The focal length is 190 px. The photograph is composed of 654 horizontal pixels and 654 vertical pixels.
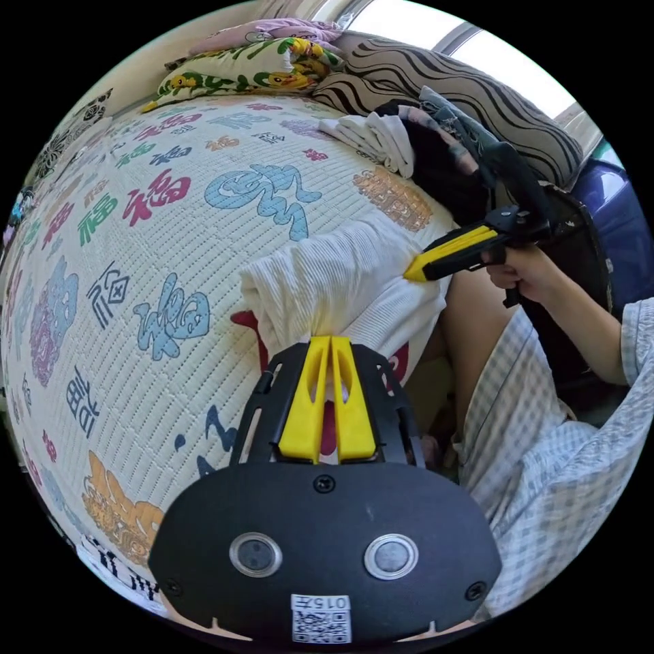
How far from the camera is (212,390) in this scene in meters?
0.16

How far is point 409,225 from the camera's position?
1.042 feet

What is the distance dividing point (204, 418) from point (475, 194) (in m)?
0.75

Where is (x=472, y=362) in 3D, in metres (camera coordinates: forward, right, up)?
(0.279, 0.250, -0.052)

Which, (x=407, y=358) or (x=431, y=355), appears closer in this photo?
(x=407, y=358)

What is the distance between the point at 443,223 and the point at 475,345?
0.31m

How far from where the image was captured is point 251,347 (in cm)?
18.5

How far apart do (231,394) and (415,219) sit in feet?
1.44

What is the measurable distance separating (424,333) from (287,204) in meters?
0.28

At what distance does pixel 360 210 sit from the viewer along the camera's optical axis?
11.11 inches

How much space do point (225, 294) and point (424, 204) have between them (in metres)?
0.48

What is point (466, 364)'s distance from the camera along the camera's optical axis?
0.954 ft

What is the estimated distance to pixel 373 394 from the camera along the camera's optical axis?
0.263ft

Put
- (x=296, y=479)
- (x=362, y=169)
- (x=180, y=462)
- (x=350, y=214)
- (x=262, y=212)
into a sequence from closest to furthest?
1. (x=296, y=479)
2. (x=180, y=462)
3. (x=262, y=212)
4. (x=350, y=214)
5. (x=362, y=169)

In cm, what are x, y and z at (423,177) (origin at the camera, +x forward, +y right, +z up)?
(38.7, 25.9, 43.3)

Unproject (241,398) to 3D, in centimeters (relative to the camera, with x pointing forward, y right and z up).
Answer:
(17.0, -8.8, -6.5)

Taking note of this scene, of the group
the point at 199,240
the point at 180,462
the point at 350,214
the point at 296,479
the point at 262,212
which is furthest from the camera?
the point at 350,214

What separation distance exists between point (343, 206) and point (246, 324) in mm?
240

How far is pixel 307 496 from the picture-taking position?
42mm

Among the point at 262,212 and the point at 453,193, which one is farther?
the point at 453,193

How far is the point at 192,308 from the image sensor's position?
0.17m

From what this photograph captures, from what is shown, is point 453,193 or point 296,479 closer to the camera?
point 296,479

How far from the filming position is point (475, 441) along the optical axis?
0.23m
